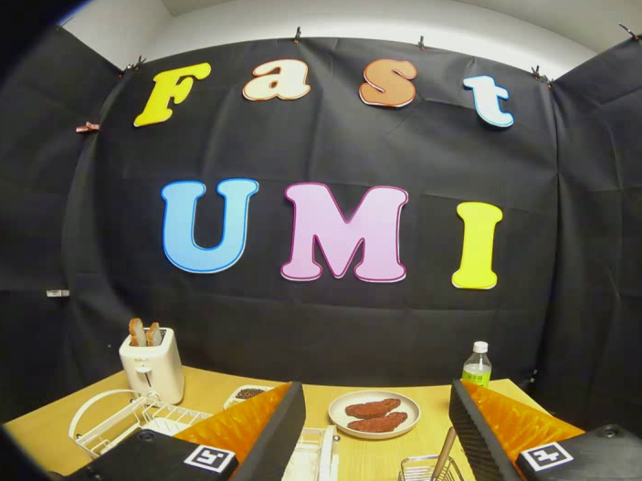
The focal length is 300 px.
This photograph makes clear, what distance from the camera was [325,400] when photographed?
0.61 meters

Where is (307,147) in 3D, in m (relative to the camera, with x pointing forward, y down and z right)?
(0.829, -0.307, -0.049)

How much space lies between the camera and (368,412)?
1.708 feet

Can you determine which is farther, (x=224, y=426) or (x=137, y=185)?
(x=137, y=185)

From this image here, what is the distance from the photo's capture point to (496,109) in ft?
2.70

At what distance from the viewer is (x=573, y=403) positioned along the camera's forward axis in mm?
564

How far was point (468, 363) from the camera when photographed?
49.5 cm

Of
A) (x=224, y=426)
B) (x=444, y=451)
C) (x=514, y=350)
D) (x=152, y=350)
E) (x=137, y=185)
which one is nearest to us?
(x=224, y=426)

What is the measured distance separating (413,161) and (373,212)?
0.22 metres

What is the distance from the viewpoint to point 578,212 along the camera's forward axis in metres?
0.73

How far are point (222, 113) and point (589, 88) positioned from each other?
1.32 m

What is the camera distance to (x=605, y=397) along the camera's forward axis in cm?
46.1

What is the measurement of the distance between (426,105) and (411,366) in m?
0.93

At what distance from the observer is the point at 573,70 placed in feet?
2.25

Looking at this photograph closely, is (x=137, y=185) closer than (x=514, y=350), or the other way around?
(x=514, y=350)

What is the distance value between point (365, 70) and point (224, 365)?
114.7 cm

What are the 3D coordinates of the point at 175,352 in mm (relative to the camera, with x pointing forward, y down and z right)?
(623, 296, -371)
